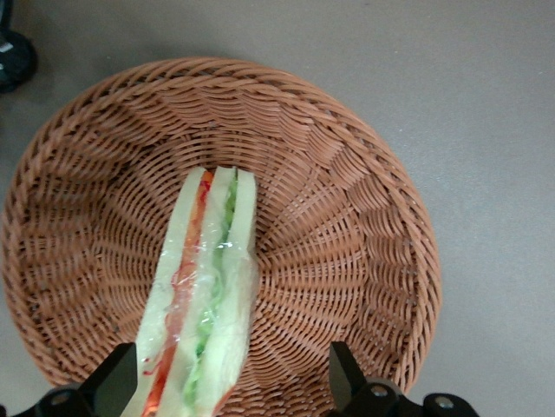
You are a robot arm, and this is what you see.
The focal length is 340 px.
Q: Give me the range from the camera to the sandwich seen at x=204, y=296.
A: 0.181 m from the camera.
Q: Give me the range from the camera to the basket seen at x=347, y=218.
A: 0.241 m from the camera.
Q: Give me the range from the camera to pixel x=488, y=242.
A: 0.250 m from the camera.
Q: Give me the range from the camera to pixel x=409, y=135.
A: 0.237 m from the camera.
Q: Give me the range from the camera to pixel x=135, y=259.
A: 0.256 m from the camera.
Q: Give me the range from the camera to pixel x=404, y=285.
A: 0.219 m from the camera.
